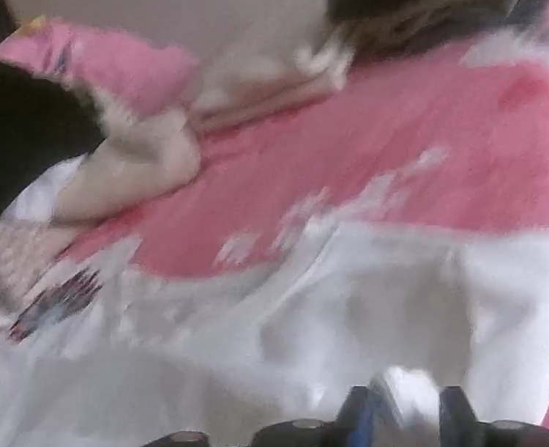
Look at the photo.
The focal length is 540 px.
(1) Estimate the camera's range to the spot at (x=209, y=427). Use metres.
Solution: 0.240 metres
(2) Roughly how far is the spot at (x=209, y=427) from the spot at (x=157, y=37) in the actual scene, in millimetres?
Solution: 1791 millimetres
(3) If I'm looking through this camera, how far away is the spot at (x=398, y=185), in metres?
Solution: 0.362 metres
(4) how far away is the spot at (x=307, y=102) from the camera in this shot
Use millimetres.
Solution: 641 millimetres
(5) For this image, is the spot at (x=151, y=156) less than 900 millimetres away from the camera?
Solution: Yes
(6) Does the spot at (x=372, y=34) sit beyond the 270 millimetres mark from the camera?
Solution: Yes
